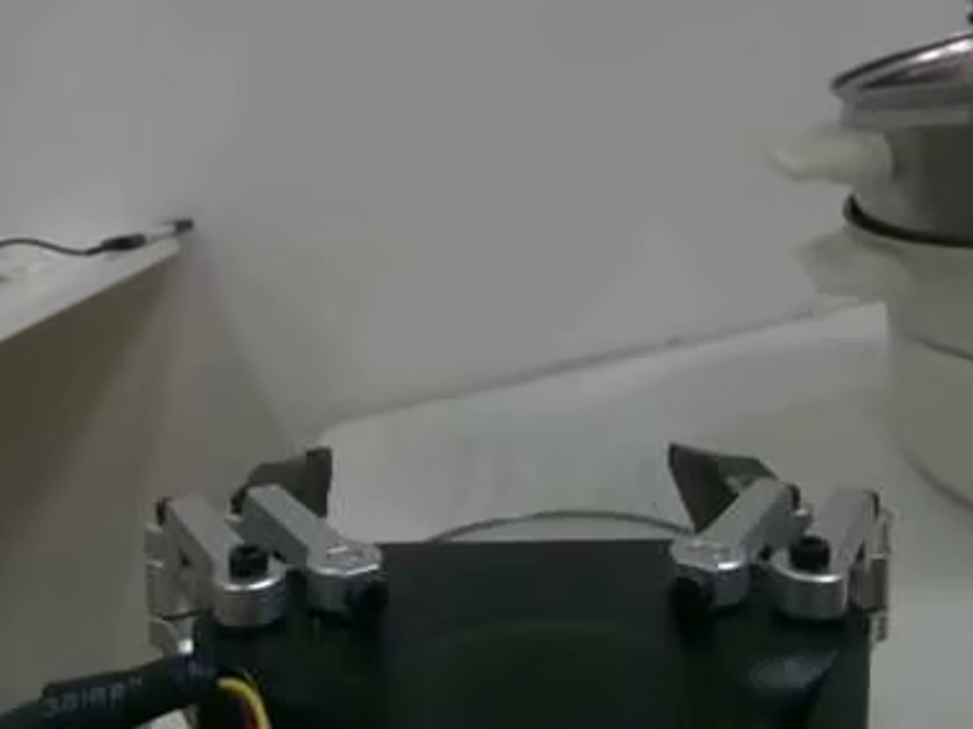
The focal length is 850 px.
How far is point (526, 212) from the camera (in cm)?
75.8
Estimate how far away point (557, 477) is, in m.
0.578
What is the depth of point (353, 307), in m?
0.795
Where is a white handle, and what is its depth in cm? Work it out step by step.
Position in the image: (837, 155)
Edges: (776, 148), (892, 160)
Span in the image = √((892 − 776)² + (160 − 148)²) = 117 px
Actual span ≈ 5.9 cm
Distance = focal length × actual span ÷ span in the image = 850 × 5.9 ÷ 117 = 42.9 cm
